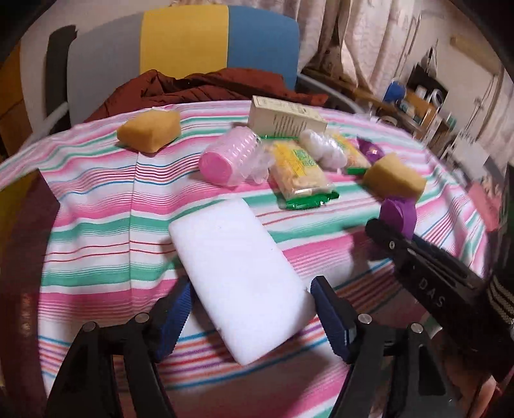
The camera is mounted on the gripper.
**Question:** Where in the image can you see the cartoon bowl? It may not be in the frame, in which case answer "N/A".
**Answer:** N/A

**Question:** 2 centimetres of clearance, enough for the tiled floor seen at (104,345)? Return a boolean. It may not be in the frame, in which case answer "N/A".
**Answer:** N/A

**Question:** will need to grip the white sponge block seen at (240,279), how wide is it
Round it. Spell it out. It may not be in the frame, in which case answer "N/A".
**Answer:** Five centimetres

